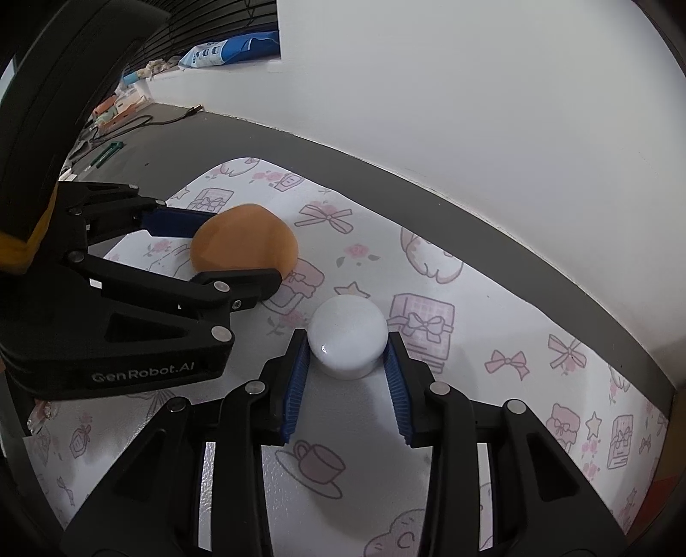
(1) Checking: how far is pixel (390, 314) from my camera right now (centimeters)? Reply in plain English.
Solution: Roughly 13.8 cm.
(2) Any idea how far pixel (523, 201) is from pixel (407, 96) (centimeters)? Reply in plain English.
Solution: Around 10.8 cm.
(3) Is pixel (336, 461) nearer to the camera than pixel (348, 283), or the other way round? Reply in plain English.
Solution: Pretty sure it's pixel (336, 461).
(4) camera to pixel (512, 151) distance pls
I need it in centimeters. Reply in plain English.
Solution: Estimated at 12.9 cm.
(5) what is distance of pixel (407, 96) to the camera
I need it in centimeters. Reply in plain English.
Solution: 15.1 cm.
